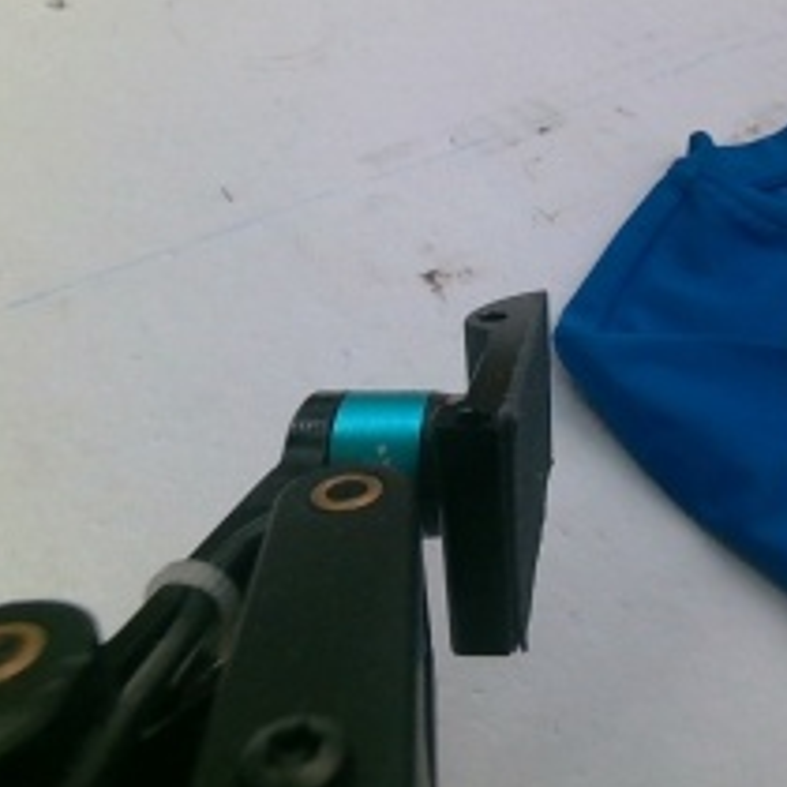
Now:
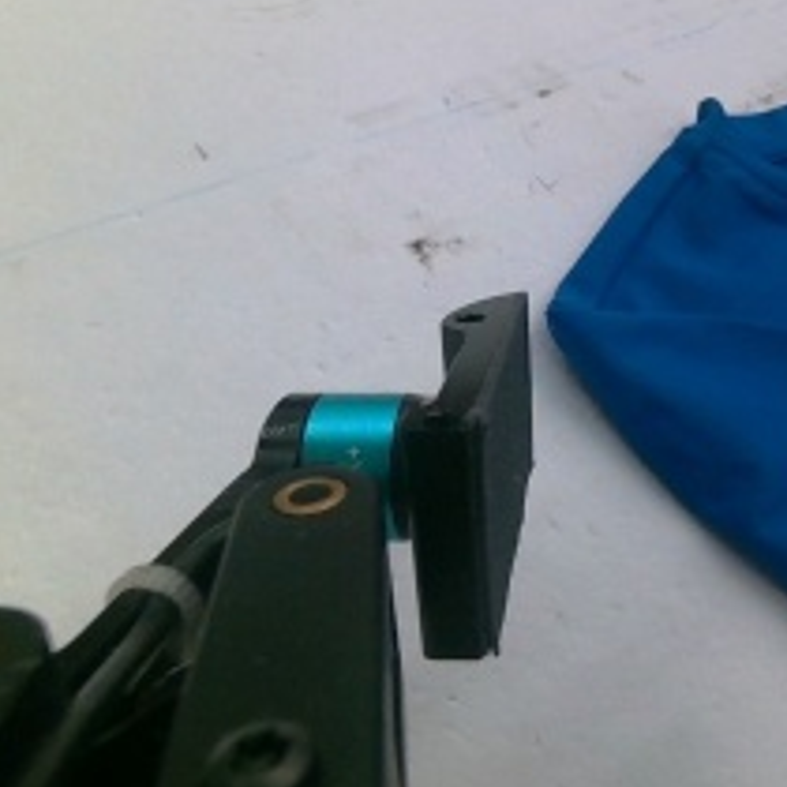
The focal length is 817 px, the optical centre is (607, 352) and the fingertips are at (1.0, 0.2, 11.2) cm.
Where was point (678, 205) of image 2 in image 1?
[673, 232]
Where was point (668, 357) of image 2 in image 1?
[667, 375]
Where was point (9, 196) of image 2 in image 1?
[52, 240]
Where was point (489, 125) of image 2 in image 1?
[492, 161]
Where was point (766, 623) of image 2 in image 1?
[764, 618]
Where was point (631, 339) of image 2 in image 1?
[633, 359]
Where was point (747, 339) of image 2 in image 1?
[740, 355]
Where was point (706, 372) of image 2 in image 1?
[702, 388]
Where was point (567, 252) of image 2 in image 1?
[571, 279]
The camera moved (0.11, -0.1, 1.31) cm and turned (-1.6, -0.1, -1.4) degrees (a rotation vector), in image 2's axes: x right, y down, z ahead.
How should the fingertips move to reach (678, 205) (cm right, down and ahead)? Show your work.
Same point in image 1: (673, 232)
Lens distortion: small
With the camera's turn undone = (673, 232) rotated by (1.6, 0.1, 1.4) degrees = (678, 210)
Parallax in y = 210 - 205 = 5 px, too small to triangulate
Depth by eye ~ 21.5 cm
Right of the camera = (x - centre x) * depth / focal length = (678 - 607) * 21.5 / 817 = 1.9 cm
Down from the camera = (y - centre y) * depth / focal length = (205 - 352) * 21.5 / 817 = -3.9 cm
Offset = (right, down, depth) - fingertips = (1.9, -3.9, 21.5) - (1.0, 0.2, 11.2) = (0.9, -4.1, 10.3) cm
If I closed now, would that point be between the fingertips? no
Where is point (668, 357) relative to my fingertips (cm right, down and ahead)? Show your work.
Same point in image 1: (667, 375)
Lens distortion: small
With the camera's turn undone = (667, 375) rotated by (1.6, 0.1, 1.4) degrees = (668, 354)
Parallax in y = 354 - 357 = -3 px, too small to triangulate
Depth by eye ~ 17.5 cm
Right of the camera = (x - centre x) * depth / focal length = (668 - 607) * 17.5 / 817 = 1.3 cm
Down from the camera = (y - centre y) * depth / focal length = (357 - 352) * 17.5 / 817 = 0.1 cm
Offset = (right, down, depth) - fingertips = (1.3, 0.1, 17.5) - (1.0, 0.2, 11.2) = (0.3, -0.1, 6.3) cm
If I closed now, would that point be between the fingertips? no
